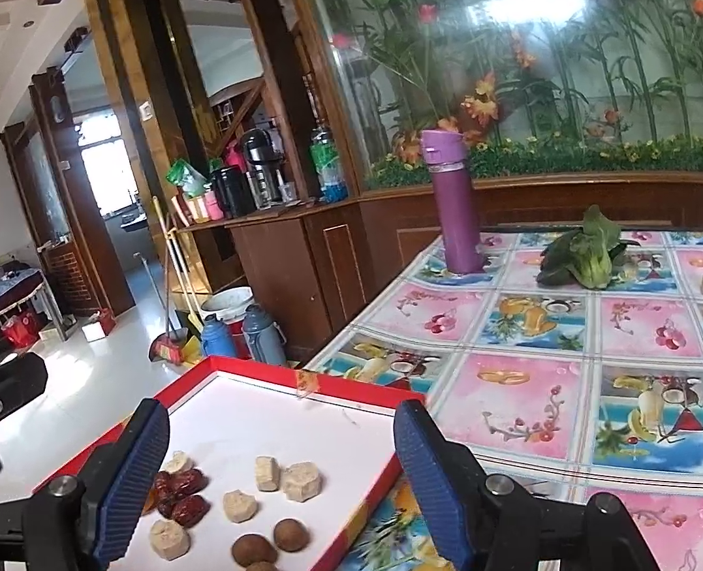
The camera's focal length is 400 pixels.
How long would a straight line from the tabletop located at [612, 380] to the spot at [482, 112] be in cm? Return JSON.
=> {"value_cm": 116.7}
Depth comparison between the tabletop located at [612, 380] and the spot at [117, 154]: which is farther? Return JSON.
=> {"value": "spot at [117, 154]"}
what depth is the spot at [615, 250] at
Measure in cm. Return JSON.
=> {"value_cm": 46.8}
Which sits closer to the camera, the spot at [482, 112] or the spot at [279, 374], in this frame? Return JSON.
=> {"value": "spot at [279, 374]"}
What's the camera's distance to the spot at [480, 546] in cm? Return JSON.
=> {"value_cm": 6.5}
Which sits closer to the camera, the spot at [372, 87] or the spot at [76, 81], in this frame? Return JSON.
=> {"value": "spot at [372, 87]"}
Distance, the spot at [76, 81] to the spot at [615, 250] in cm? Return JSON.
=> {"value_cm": 519.5}
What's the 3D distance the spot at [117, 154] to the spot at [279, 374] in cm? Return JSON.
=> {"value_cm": 551.1}
